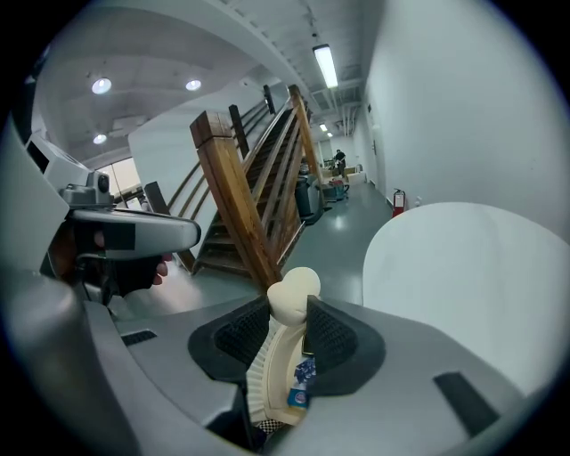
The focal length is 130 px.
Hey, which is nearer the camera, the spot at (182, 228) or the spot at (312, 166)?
the spot at (182, 228)
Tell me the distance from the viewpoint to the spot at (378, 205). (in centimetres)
roughly 220.8 cm
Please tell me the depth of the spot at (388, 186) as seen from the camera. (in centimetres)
roughly 194.0 cm
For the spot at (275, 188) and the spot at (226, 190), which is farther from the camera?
the spot at (275, 188)
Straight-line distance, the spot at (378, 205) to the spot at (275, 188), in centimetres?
roughly 204.1 cm
